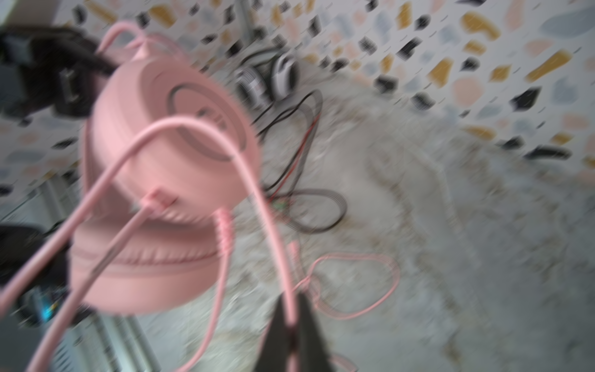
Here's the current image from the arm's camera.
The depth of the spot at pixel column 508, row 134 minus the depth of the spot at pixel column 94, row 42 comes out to 22.6 centimetres.
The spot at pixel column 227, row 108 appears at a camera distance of 15.9 centimetres.
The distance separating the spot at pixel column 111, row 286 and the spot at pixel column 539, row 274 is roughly 54.0 centimetres.
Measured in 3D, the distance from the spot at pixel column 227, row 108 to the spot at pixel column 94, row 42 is 18.0 centimetres.
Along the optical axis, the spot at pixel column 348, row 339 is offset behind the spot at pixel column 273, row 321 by 24.8 centimetres.
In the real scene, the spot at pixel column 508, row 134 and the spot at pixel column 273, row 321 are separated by 60.2 centimetres, point to point.
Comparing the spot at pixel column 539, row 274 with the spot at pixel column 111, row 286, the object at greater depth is the spot at pixel column 539, row 274.
